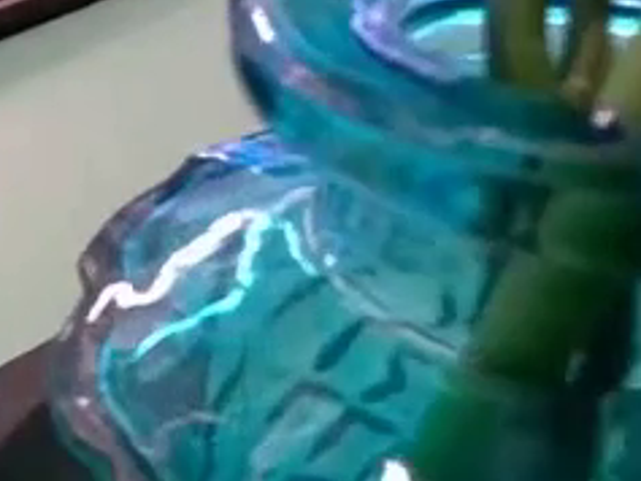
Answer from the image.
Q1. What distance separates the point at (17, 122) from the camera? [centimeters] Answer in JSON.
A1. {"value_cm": 30.3}

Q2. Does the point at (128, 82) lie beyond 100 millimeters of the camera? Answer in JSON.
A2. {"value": true}

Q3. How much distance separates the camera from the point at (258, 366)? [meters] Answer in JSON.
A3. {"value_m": 0.070}

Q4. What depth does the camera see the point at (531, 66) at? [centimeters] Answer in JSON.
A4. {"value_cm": 6.5}

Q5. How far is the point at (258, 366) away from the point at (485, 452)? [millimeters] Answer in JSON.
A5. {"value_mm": 19}

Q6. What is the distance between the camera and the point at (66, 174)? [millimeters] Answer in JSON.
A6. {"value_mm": 276}

